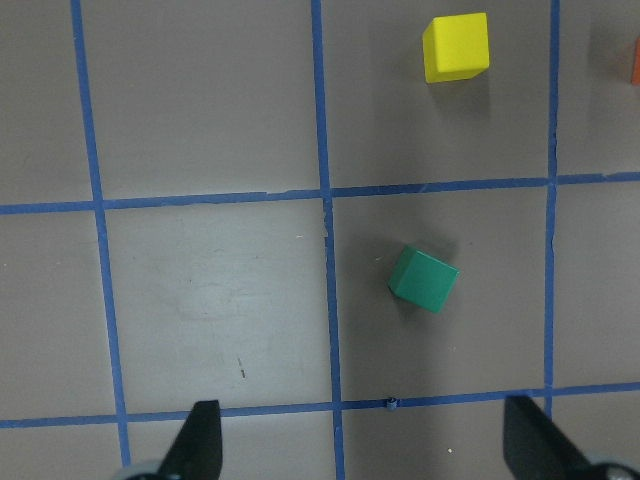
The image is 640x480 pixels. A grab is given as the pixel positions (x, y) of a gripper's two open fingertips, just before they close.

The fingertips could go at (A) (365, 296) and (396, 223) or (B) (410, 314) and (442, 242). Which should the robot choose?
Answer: B

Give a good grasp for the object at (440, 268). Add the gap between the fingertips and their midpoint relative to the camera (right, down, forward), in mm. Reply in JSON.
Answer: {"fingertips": [[401, 307], [437, 245]], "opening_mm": 76, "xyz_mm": [100, 39, 487]}

